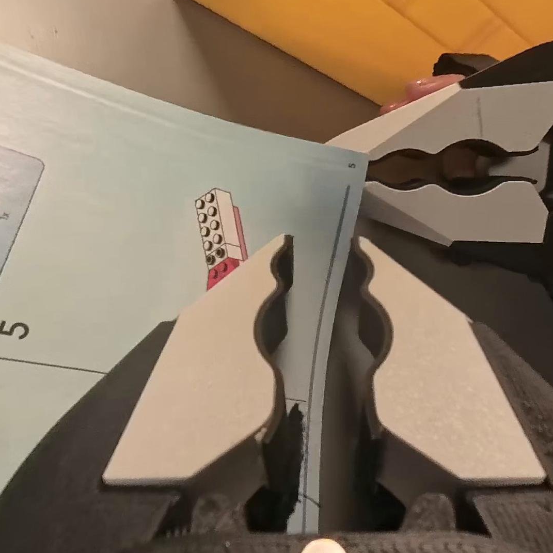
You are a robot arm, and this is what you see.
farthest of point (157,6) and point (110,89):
point (157,6)
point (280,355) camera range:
15 cm
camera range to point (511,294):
25 cm
